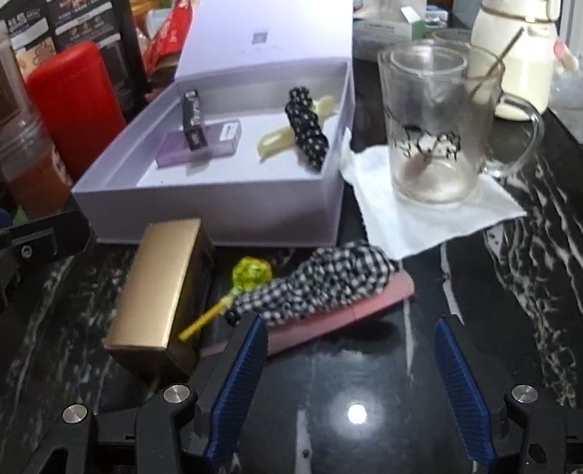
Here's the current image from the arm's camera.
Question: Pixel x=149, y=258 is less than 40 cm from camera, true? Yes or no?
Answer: yes

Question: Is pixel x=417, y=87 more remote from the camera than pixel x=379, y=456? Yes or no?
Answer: yes

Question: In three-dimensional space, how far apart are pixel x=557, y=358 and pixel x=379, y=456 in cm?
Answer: 11

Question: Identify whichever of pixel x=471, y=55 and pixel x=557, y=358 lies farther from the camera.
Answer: pixel x=471, y=55

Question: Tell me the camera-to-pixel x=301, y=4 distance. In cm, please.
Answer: 40

